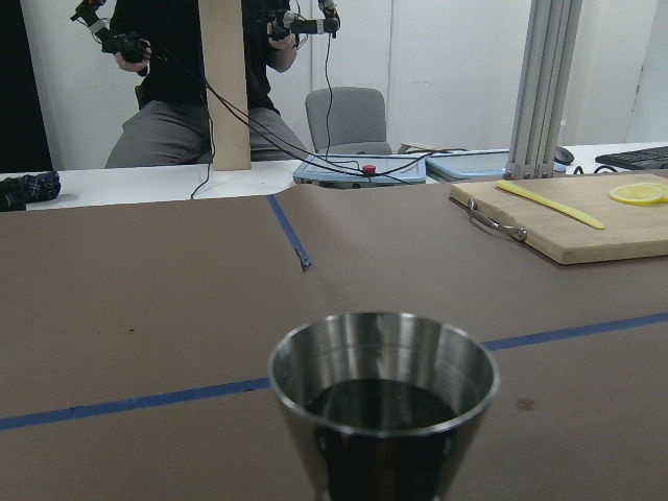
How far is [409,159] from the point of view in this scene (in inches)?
47.72

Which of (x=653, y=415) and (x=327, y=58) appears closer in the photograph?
(x=653, y=415)

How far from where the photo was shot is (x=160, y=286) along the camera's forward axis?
0.41 meters

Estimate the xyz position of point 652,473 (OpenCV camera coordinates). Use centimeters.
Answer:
(15.3, 10.6, 23.2)

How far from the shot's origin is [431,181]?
45.49 inches

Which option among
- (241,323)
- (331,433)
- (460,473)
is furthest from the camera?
(241,323)

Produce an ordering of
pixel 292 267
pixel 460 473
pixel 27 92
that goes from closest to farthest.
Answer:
1. pixel 460 473
2. pixel 292 267
3. pixel 27 92

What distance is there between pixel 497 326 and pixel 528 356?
0.130 feet

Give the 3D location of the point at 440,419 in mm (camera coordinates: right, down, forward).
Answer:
(40, 63, 185)

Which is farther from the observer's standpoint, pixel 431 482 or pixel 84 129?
pixel 84 129

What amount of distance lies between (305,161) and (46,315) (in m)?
0.83

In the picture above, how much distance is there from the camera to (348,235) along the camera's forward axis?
20.59 inches

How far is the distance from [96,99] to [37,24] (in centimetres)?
35.9

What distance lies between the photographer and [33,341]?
33.3 centimetres

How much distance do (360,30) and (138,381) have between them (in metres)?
2.48

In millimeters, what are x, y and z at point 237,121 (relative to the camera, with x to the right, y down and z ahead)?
(-238, -323, 1189)

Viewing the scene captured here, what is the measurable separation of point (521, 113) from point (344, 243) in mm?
366

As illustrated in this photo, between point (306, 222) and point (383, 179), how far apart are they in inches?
20.36

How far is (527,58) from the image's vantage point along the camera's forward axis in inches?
25.97

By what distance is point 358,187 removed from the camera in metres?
1.06

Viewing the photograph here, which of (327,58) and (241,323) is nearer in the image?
(241,323)

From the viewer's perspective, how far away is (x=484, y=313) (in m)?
0.37

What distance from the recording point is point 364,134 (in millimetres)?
2253
